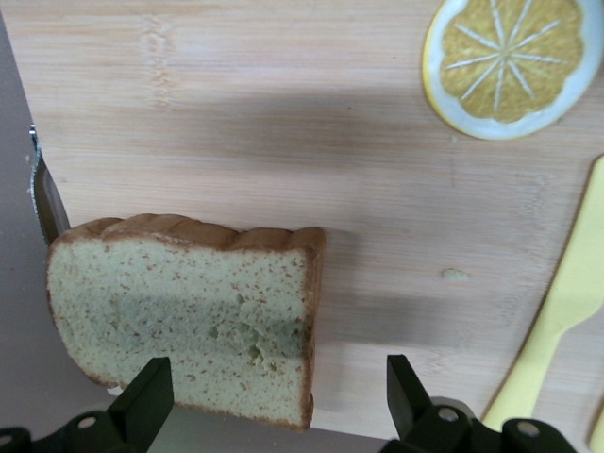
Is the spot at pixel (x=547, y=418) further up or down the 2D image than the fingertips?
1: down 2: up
1
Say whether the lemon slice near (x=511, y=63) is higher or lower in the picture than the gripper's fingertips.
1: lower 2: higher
2
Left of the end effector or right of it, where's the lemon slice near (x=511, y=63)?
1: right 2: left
1
